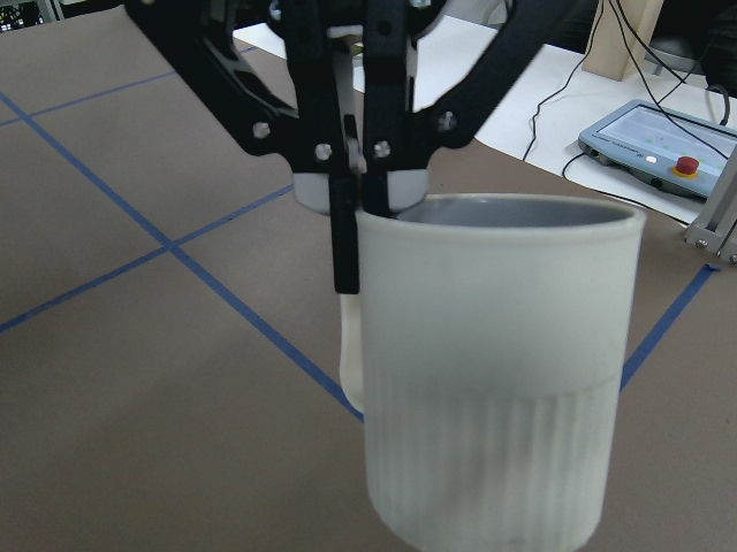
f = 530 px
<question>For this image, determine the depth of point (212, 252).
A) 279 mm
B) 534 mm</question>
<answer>B) 534 mm</answer>
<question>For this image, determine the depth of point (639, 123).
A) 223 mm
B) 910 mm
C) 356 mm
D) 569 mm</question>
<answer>B) 910 mm</answer>
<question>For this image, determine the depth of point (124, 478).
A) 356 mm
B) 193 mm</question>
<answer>A) 356 mm</answer>
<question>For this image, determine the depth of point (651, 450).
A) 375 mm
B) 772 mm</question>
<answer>A) 375 mm</answer>
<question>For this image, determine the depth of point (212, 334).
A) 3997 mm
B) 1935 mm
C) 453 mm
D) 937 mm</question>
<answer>C) 453 mm</answer>
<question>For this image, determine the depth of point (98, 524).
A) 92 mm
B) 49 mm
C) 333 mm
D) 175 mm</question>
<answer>C) 333 mm</answer>
